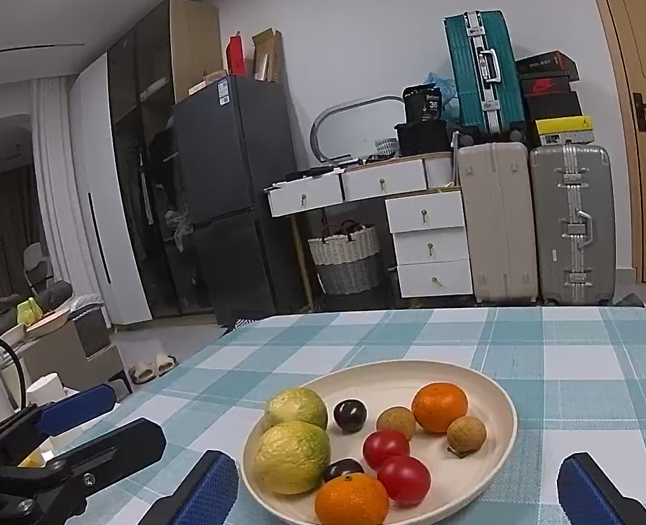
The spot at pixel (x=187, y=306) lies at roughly 8.7 ft from the camera.
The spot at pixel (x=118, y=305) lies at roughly 10.0 ft from the camera.
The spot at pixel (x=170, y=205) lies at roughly 8.2 ft from the camera.
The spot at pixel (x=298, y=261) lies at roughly 7.4 ft from the camera.
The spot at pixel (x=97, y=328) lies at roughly 5.2 ft from the camera.
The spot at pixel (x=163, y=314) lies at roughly 9.2 ft from the camera.
